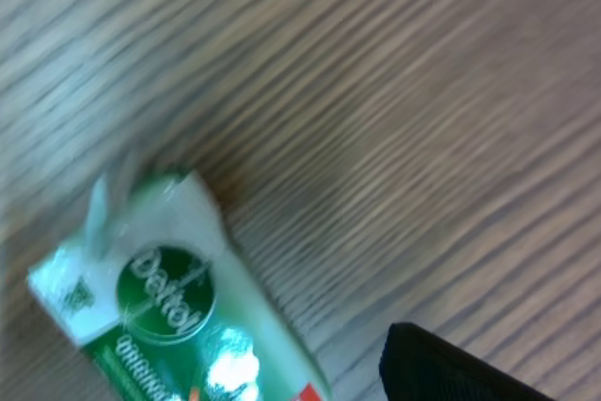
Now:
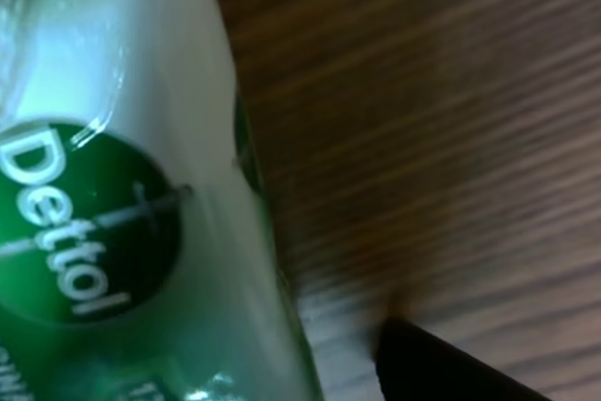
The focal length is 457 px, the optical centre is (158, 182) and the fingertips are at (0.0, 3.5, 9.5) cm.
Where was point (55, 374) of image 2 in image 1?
[175, 372]
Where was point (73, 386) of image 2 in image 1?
[184, 377]
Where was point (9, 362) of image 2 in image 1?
[152, 372]
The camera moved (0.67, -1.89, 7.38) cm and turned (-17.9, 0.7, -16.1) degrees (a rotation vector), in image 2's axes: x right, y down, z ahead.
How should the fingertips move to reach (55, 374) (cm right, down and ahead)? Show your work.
Same point in image 1: (175, 372)
Lens distortion: small
With the camera's turn undone = (175, 372) rotated by (17.9, -0.7, 16.1) degrees = (138, 218)
Disparity in y = 218 − 374 = -156 px
Pixels from centre = 218 − 182 = 36 px
Depth = (focal length × move down − pixels from centre × move ahead) ÷ disparity = (457 × (-1.89) − 36 × 7.38) ÷ (-156) = (-863.73 − 265.68) ÷ (-156) = -1129.41 ÷ (-156) = 7.2 cm
Right of the camera = (x − centre x) × depth ÷ focal length = (55 − 158) × 7.2 ÷ 457 = -1.6 cm
Down from the camera = (y − centre y) × depth ÷ focal length = (374 − 182) × 7.2 ÷ 457 = 3.0 cm
Offset = (right, down, depth) − fingertips = (-1.6, 3.0, 7.2) − (0.0, 3.5, 9.5) = (-1.6, -0.5, -2.3) cm
Between the fingers? maybe
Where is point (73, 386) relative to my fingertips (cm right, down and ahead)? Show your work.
Same point in image 1: (184, 377)
Lens distortion: small
With the camera's turn undone = (184, 377) rotated by (17.9, -0.7, 16.1) degrees = (145, 224)
Disparity in y = 224 − 386 = -162 px
Pixels from centre = 224 − 182 = 42 px
Depth = (focal length × move down − pixels from centre × move ahead) ÷ disparity = (457 × (-1.89) − 42 × 7.38) ÷ (-162) = (-863.73 − 309.96) ÷ (-162) = -1173.69 ÷ (-162) = 7.2 cm
Right of the camera = (x − centre x) × depth ÷ focal length = (73 − 158) × 7.2 ÷ 457 = -1.3 cm
Down from the camera = (y − centre y) × depth ÷ focal length = (386 − 182) × 7.2 ÷ 457 = 3.2 cm
Offset = (right, down, depth) − fingertips = (-1.3, 3.2, 7.2) − (0.0, 3.5, 9.5) = (-1.3, -0.3, -2.3) cm
Between the fingers? maybe
